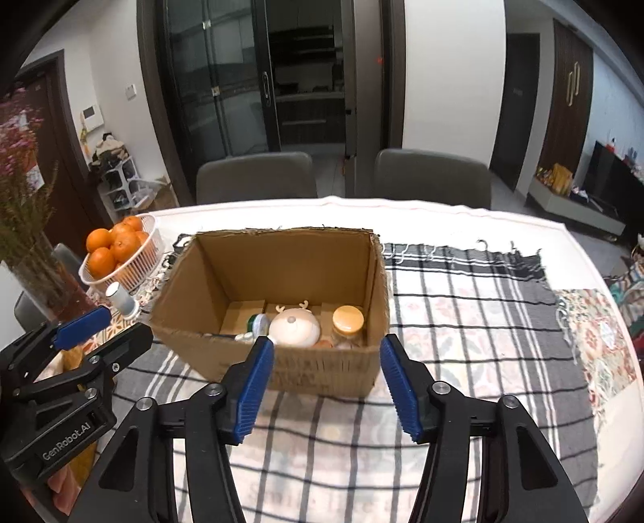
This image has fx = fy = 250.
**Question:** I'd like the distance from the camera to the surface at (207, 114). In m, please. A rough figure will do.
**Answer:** 1.21m

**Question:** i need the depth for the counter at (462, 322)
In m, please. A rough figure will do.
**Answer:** 0.35m

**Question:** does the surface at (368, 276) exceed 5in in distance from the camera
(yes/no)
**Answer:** Yes

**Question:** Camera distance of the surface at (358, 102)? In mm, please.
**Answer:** 1237mm

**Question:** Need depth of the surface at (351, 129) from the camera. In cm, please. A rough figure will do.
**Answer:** 140cm

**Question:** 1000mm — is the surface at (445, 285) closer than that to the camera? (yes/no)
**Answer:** Yes

